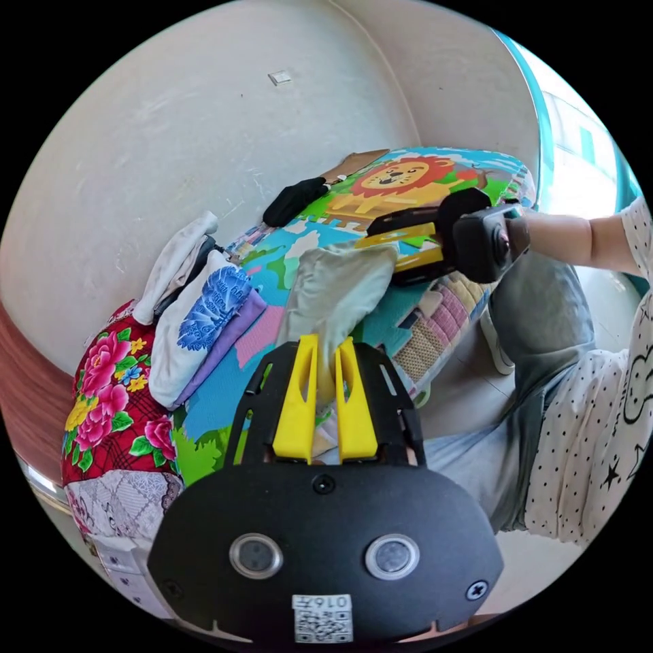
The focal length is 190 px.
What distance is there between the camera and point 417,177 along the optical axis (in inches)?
20.95

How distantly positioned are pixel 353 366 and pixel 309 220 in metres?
0.789

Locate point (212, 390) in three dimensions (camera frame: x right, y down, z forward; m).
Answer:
(-0.307, 0.154, 0.440)

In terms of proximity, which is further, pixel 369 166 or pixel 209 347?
pixel 369 166

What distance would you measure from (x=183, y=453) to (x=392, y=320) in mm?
615

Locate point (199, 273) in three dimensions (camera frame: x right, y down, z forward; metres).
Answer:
(-0.517, -0.239, 0.645)

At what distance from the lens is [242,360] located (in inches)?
17.63

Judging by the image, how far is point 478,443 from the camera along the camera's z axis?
11.45 inches

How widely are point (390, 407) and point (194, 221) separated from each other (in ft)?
3.167

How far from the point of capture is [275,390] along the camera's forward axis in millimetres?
82

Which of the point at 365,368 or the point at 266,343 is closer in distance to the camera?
the point at 365,368

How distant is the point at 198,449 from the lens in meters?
0.353

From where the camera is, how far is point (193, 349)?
40.1 centimetres

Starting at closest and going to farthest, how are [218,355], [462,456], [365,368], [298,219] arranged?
[365,368]
[462,456]
[218,355]
[298,219]

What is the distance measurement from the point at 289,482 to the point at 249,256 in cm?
93.3

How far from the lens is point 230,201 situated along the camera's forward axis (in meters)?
0.902

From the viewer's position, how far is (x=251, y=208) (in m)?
1.003

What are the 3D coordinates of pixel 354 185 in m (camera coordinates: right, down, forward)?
(0.122, -0.683, 0.729)

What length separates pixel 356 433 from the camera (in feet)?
0.214

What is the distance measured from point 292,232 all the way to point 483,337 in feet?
3.535

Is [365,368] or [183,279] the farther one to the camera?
[183,279]

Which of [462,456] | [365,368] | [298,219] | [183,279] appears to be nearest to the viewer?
[365,368]

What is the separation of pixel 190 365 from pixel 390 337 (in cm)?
47.2
